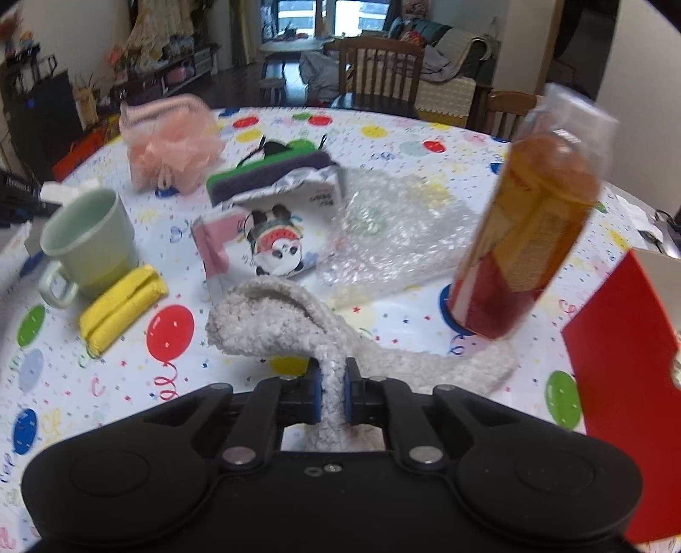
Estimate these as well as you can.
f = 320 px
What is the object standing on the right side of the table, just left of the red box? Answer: It is a clear plastic bottle with reddish-orange contents or wrapping.
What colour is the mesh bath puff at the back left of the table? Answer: Pale pink or peach.
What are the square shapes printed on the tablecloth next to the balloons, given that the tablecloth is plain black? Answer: The tablecloth is white, with colourful balloons.
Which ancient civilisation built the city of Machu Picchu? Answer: Machu Picchu was built by the Inca in the fifteenth century.
What's the depth of the point at (280, 319) in this frame? (in m) Number only. Answer: 0.147
How far is the point at (280, 319) from the panda-print packet at (272, 229)? (in m) Number only. Answer: 0.118
